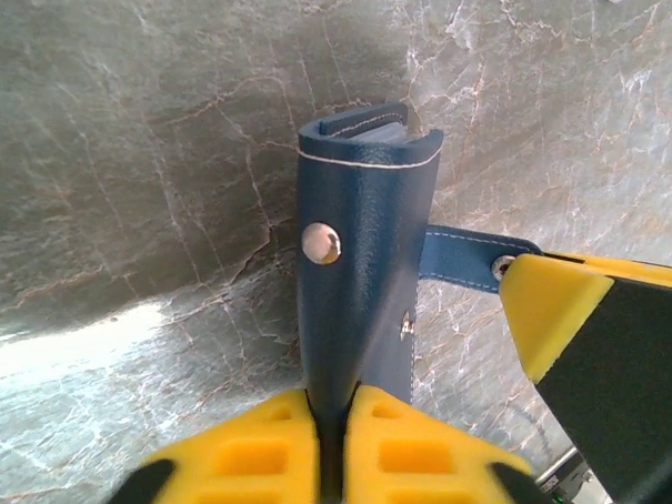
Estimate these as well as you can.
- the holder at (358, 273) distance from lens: 7.2 cm
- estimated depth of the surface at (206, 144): 9.8 cm
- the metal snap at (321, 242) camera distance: 7.1 cm
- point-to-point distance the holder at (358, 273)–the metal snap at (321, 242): 0.8 cm
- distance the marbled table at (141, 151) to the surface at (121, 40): 2.1 cm
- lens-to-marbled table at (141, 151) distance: 9.0 cm
